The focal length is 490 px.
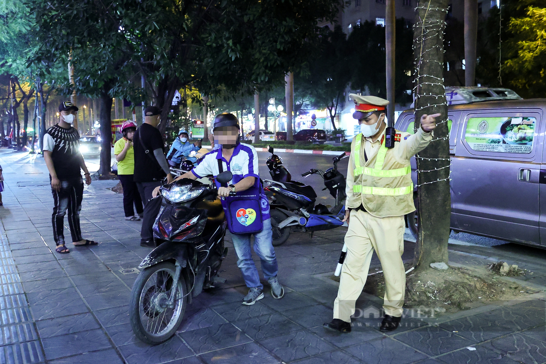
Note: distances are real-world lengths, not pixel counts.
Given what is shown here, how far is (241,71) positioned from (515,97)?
269 inches

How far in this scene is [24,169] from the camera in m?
21.7

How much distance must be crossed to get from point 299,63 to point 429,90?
7.71 metres

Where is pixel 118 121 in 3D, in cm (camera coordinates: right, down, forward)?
(-1120, -441, 3556)

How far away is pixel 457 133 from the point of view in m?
6.60

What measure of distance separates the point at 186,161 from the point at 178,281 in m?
5.26

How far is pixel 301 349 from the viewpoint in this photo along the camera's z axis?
351cm

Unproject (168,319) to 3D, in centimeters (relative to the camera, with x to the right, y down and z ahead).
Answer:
(-86, 112, 402)

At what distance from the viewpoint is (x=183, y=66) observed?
36.5 feet

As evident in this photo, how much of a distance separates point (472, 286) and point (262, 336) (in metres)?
2.08

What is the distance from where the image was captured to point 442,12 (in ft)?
15.6

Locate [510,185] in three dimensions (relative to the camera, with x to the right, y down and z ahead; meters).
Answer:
(2.85, 0.04, 5.89)

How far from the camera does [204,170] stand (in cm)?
428

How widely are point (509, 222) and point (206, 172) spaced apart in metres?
3.83

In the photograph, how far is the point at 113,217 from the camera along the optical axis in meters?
9.30

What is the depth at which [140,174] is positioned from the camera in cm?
670

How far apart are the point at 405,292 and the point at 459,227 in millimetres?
2503

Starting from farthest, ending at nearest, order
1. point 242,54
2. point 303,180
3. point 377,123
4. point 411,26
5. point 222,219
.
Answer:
point 411,26
point 303,180
point 242,54
point 222,219
point 377,123

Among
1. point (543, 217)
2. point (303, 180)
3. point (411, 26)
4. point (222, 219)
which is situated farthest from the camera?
point (411, 26)

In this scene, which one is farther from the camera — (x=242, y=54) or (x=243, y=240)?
(x=242, y=54)

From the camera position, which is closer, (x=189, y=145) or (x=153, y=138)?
(x=153, y=138)

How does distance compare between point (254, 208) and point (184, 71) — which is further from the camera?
point (184, 71)

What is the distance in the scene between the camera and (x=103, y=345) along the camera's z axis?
3.62 meters
